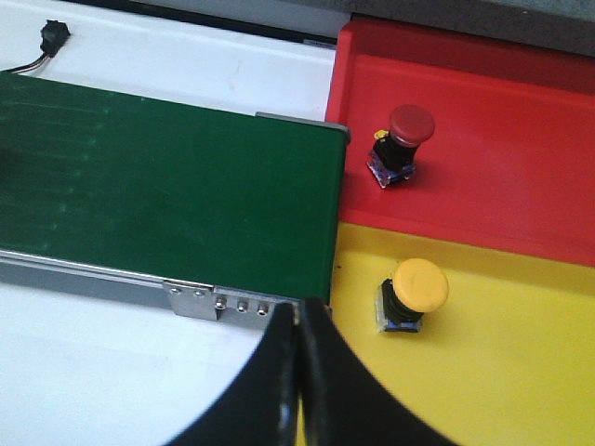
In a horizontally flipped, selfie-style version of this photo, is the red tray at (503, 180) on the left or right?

left

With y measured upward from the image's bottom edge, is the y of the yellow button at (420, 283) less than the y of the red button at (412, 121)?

yes

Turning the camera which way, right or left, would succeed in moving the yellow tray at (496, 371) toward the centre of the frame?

right

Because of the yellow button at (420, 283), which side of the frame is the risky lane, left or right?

right

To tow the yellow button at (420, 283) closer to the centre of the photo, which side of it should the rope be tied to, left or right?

left

